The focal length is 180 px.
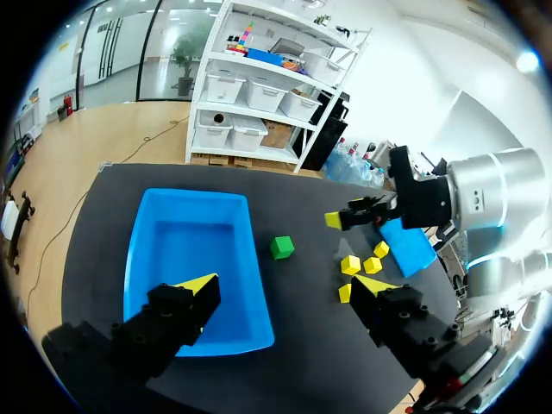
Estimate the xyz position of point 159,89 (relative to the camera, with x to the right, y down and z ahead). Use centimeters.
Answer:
(-199.9, -195.5, 189.7)

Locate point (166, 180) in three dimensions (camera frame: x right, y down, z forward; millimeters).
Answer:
(-260, -67, 334)

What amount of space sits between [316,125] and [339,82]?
1.619 feet

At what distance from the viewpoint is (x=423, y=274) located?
1.554 feet

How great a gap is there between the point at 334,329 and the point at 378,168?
1.997 meters

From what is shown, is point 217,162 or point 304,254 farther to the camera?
point 217,162

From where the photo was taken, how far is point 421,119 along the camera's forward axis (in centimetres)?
214.1

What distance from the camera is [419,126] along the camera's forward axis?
7.380ft

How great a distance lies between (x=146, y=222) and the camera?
0.701 ft

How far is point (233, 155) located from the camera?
1535mm

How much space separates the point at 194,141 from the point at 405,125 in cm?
295.4

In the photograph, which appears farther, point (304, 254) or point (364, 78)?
point (364, 78)

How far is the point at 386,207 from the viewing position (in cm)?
21.4

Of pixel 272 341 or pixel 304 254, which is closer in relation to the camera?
pixel 272 341

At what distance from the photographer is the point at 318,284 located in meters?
0.320

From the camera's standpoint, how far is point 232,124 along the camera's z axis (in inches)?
53.18

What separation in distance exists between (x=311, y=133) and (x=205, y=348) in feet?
6.312

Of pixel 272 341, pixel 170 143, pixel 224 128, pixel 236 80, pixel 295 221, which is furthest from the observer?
pixel 170 143

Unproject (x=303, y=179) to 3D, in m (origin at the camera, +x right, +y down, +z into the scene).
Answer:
(0.055, -0.092, 0.530)

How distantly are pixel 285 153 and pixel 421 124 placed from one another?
2.568 m

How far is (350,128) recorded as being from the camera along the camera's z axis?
81.10 inches

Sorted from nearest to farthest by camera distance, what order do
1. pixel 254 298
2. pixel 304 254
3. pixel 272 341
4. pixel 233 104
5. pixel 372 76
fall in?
pixel 272 341
pixel 254 298
pixel 304 254
pixel 233 104
pixel 372 76

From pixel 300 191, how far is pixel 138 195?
1.307 ft
